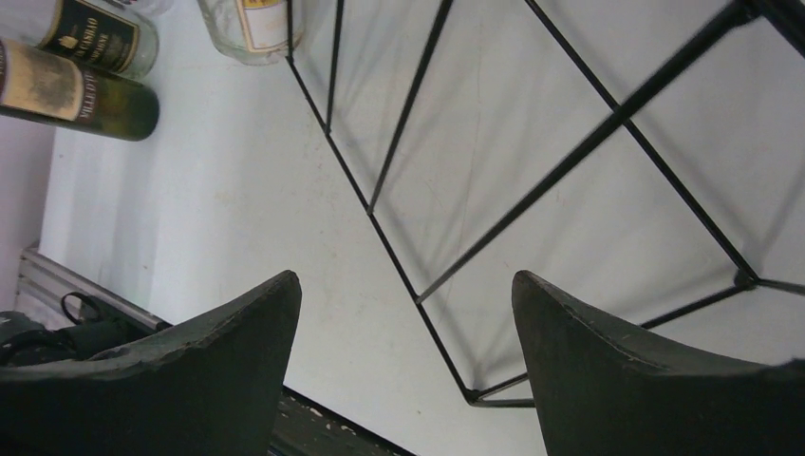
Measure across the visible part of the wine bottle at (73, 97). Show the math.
Real span: about 6.7 cm
Edge pixels: (66, 126), (82, 66)
Span in the image = sqrt((82 - 66)^2 + (126 - 66)^2) = 62 px
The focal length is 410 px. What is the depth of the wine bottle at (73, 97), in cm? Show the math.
Depth = focal length * real span / span in the image = 410 * 6.7 / 62 = 44.3 cm
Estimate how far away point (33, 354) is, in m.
0.408
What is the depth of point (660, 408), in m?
0.060
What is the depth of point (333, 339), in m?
0.377
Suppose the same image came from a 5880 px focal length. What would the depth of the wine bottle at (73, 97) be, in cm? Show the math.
Depth = focal length * real span / span in the image = 5880 * 6.7 / 62 = 635.4 cm
